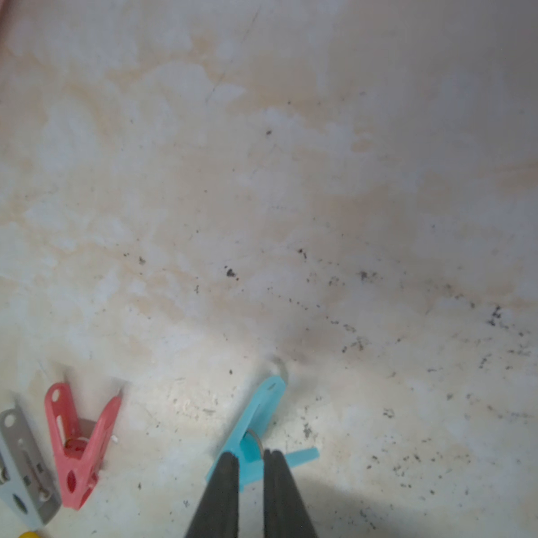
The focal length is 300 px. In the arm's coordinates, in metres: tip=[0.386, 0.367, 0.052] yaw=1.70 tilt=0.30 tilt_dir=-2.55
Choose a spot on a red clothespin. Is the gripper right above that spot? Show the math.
Red clothespin: at (80, 453)
Spot straight below the gripper: (265, 396)
Gap right in the picture ≈ -0.084 m
Gap up in the picture ≈ -0.031 m
Picture right, in the arm's axes = (cos(yaw), sin(yaw)) = (cos(1.70), sin(1.70)) = (-0.129, 0.992)
Picture up, in the arm's axes = (-sin(yaw), cos(yaw)) = (-0.992, -0.129)
Move = gap right * picture right + gap up * picture up = -0.084 * (-0.129, 0.992) + (-0.031) * (-0.992, -0.129) = (0.042, -0.079) m
Target = tip + move = (0.386, 0.367) + (0.042, -0.079) = (0.428, 0.288) m
Distance to move = sqrt(0.042^2 + (-0.079)^2) = 0.089 m
Lined up (within 0.02 m)? 0.089 >= 0.02, so no
